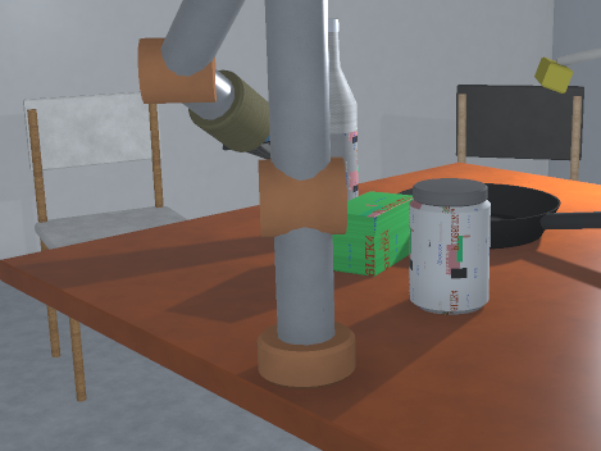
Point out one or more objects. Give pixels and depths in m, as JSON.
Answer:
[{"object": "box", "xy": [373, 233], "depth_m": 1.063}, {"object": "jar", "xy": [450, 245], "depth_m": 0.917}]

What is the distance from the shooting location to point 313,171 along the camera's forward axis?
747mm

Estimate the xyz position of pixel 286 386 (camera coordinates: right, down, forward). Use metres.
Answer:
(-0.012, 0.140, 0.781)

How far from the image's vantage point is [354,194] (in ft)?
4.057

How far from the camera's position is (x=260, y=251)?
3.933ft

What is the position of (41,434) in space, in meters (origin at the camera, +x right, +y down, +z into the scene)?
(-0.700, 0.568, 2.492)

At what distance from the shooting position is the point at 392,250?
111.3cm

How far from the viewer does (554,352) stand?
833 mm

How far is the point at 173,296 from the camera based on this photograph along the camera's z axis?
103.3cm

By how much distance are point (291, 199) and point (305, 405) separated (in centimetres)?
17.3

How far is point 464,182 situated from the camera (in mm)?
957

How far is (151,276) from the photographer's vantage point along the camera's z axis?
3.646ft
